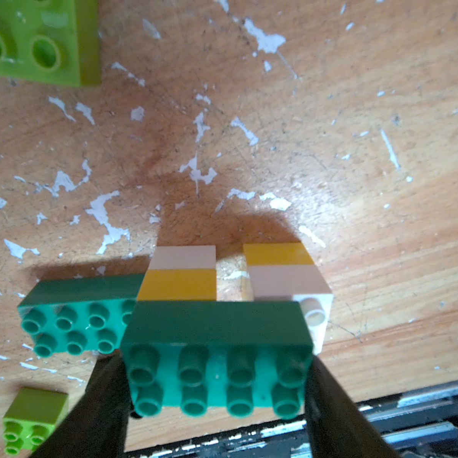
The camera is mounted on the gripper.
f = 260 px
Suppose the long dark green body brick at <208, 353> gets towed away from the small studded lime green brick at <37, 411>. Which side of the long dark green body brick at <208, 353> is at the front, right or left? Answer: right
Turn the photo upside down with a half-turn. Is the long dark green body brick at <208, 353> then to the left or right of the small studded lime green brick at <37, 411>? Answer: left
